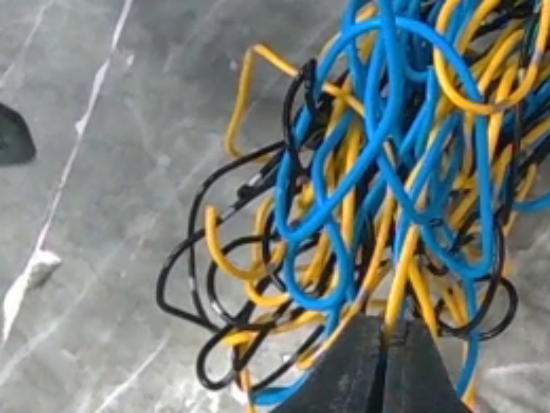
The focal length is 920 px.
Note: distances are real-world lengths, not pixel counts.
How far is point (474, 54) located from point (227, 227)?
0.303ft

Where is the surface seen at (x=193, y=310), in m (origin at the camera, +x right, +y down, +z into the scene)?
(-0.020, 0.027, 0.241)

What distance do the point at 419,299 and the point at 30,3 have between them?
175mm

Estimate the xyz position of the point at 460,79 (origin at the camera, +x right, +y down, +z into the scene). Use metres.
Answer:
(0.032, -0.022, 0.154)

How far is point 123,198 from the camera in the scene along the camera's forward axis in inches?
10.19

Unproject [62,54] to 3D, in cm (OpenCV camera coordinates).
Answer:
(-6.0, -4.4, 27.9)

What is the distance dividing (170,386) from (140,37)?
9.5 centimetres

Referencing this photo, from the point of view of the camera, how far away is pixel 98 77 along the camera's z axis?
269 millimetres

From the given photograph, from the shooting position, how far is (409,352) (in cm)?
12.2

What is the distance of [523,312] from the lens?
0.611 ft

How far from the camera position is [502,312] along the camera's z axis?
0.189 metres

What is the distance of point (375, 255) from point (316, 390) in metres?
0.060

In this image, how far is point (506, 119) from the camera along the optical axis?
16.0 centimetres

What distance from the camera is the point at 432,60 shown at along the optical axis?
0.160 metres

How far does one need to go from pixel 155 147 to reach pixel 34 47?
5.9 centimetres

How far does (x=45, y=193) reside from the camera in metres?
0.278

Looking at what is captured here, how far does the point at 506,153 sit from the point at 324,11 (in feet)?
0.253

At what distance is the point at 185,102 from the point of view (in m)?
0.249
